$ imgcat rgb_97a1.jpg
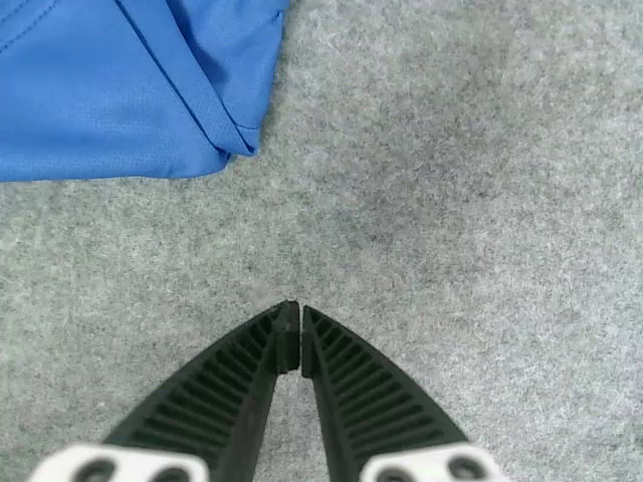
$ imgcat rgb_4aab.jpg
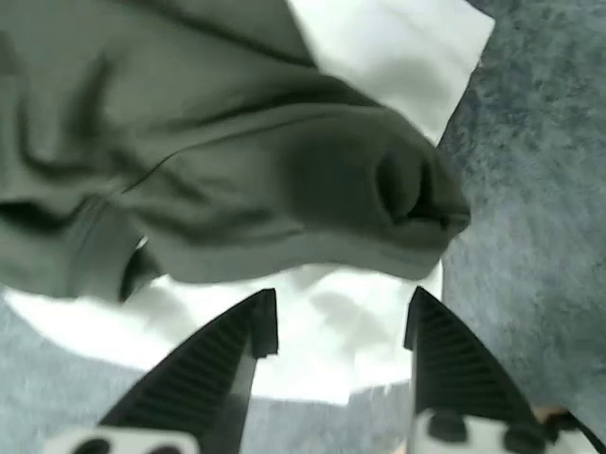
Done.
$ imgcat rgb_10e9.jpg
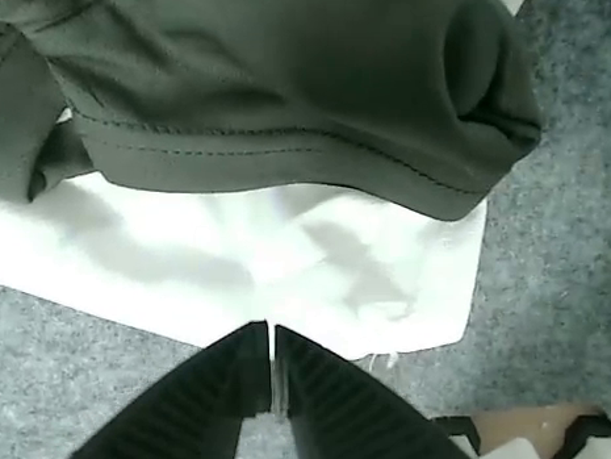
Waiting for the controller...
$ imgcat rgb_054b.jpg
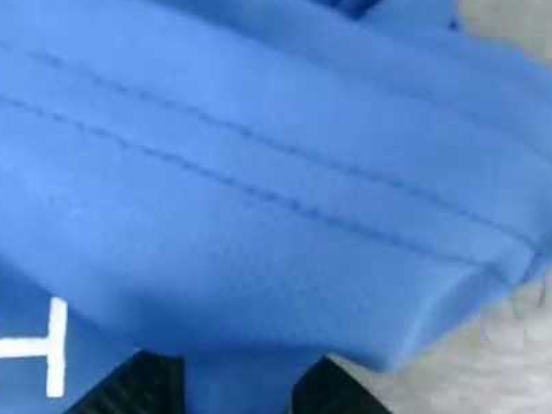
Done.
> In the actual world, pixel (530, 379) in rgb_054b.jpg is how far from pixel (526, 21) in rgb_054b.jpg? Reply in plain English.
Looks like 3 in.
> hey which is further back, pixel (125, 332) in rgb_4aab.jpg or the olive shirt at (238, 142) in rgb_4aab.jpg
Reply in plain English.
My answer is pixel (125, 332) in rgb_4aab.jpg.
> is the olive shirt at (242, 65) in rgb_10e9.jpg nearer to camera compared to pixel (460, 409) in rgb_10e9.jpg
yes
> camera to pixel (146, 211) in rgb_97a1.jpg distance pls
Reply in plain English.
Around 7 in.
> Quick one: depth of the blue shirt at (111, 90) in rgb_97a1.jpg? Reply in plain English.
I'd say 6 in.
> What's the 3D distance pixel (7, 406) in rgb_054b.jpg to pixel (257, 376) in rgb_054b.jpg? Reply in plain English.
Somewhere around 2 in.
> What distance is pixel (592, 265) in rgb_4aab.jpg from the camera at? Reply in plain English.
The camera is 7 in from pixel (592, 265) in rgb_4aab.jpg.
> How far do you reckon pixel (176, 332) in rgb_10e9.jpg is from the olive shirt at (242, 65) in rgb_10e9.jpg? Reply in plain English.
roughly 3 in
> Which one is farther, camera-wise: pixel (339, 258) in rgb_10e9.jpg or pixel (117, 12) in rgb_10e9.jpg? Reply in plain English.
Probably pixel (339, 258) in rgb_10e9.jpg.
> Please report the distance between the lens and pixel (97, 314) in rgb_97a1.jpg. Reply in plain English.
Roughly 8 in.
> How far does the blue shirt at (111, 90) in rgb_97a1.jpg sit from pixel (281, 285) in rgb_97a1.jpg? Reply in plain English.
Roughly 4 in.
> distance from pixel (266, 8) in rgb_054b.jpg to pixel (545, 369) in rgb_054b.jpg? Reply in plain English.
Close to 4 in.
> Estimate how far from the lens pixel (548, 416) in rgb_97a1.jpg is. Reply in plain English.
Somewhere near 9 in.
